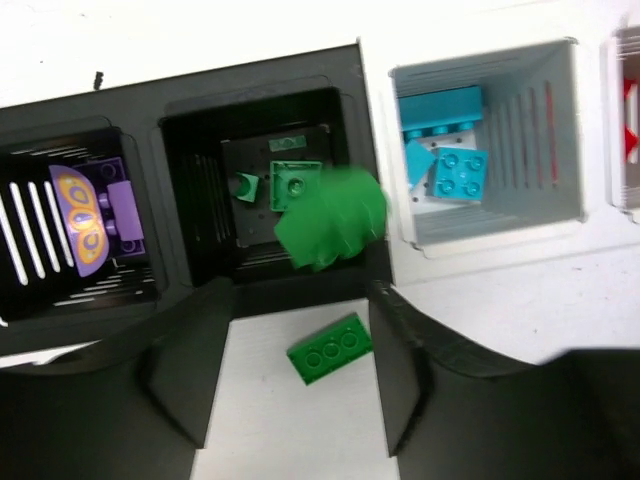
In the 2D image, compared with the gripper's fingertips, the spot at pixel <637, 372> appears lower.
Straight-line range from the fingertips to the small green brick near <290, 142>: 5.6in.
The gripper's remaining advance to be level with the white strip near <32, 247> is 1.7in.
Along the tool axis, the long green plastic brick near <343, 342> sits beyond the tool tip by 2.1in.
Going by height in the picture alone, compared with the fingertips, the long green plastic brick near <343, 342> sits lower.
